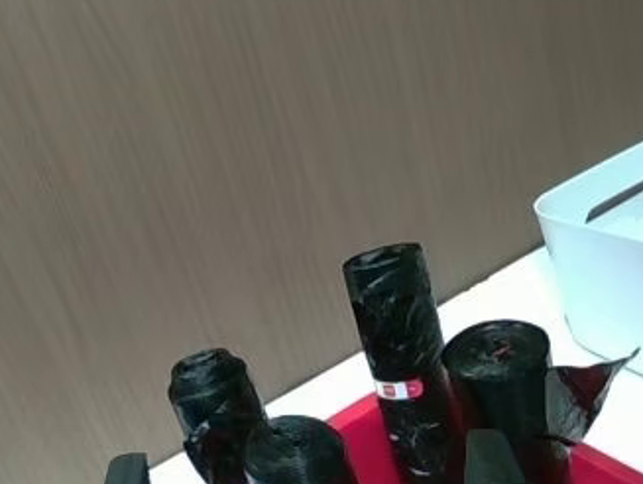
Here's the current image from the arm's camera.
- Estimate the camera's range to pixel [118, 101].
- 527 mm
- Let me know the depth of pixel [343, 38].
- 604 mm
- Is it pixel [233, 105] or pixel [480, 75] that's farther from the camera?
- pixel [480, 75]
